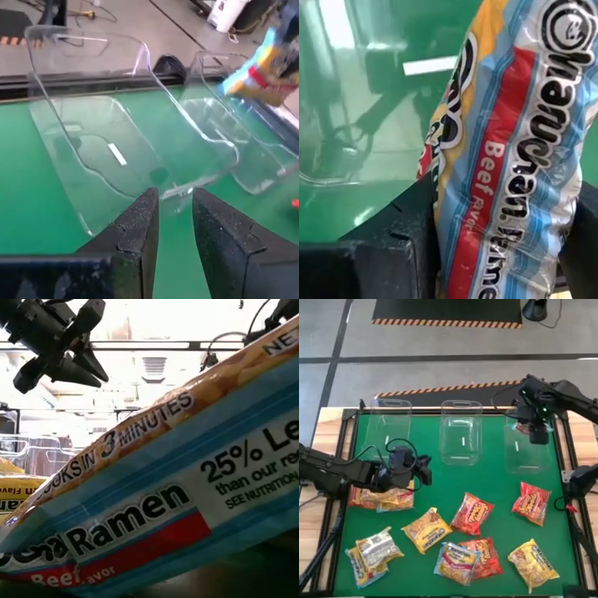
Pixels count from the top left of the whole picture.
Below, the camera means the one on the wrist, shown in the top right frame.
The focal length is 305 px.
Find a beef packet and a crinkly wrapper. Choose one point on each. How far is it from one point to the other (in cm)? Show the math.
Beef packet: pixel (500, 197), depth ≈ 7.0 cm
Crinkly wrapper: pixel (487, 252), depth ≈ 7.2 cm
Offset across the image ≈ 1.4 cm
Depth offset = 7.2 - 7.0 = 0.2 cm
Distance = √(offset across the image² + depth offset²) = √(1.4² + 0.2²) = 1.4 cm
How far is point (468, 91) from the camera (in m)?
0.076
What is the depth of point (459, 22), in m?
0.220
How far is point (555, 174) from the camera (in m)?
0.071
